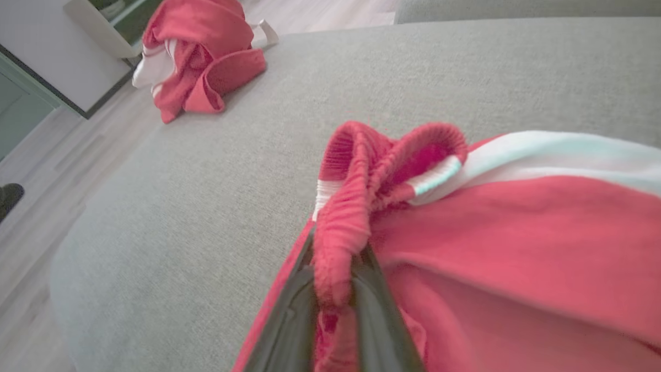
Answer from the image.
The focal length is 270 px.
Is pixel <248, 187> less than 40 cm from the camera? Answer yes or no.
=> Yes.
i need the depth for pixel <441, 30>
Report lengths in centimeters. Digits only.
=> 27.9
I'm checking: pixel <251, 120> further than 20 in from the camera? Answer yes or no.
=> No.
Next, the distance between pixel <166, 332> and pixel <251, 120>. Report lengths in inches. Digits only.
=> 8.1
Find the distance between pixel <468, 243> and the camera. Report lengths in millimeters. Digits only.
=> 123
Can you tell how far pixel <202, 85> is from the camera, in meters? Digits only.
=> 0.309
